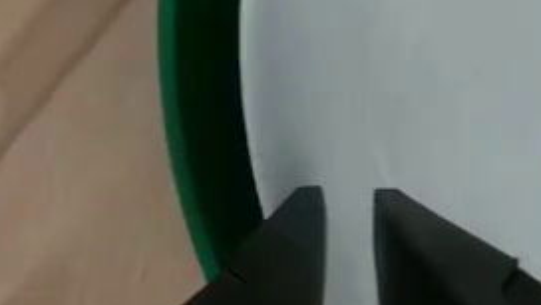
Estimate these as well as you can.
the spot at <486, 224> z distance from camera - 6.3 in
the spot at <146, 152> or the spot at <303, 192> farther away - the spot at <146, 152>
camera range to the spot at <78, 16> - 6.7 in
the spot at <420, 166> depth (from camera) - 6.1 in
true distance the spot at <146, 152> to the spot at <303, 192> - 3.3 in
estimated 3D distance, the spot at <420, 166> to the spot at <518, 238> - 1.3 in
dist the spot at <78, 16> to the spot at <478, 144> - 4.3 in
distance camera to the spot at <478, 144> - 6.2 in
